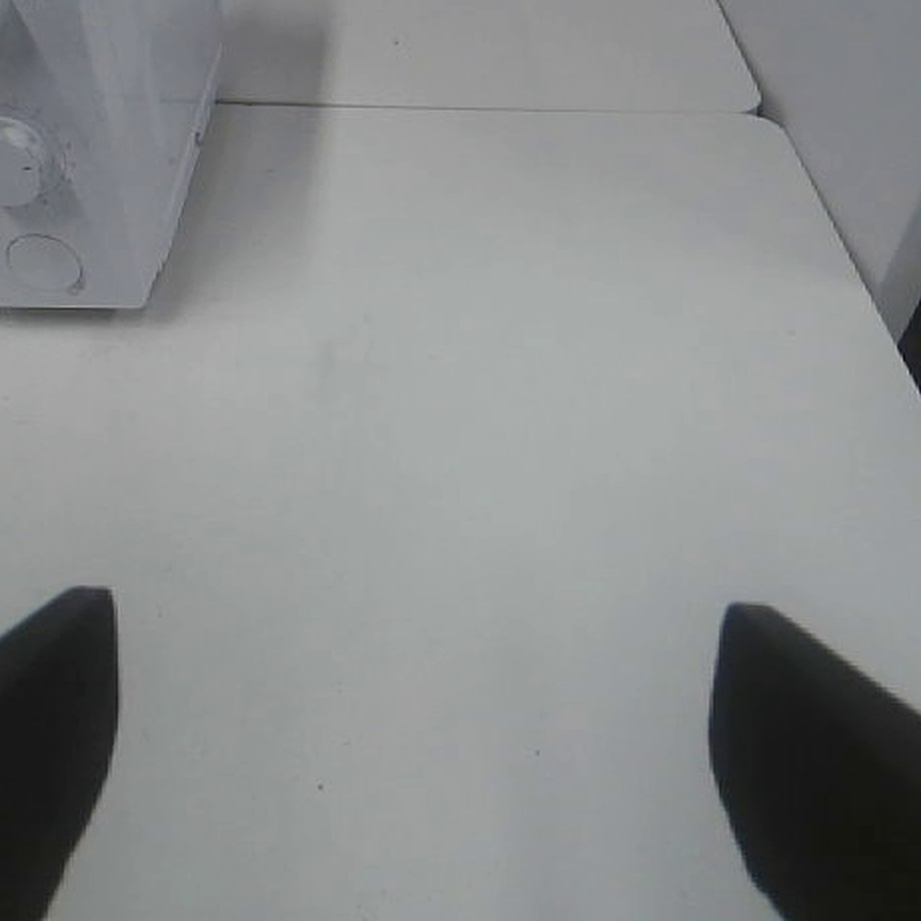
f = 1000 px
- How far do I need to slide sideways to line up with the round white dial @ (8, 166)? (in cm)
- left by 17.8 cm
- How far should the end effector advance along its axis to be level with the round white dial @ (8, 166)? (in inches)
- approximately 14.0 in
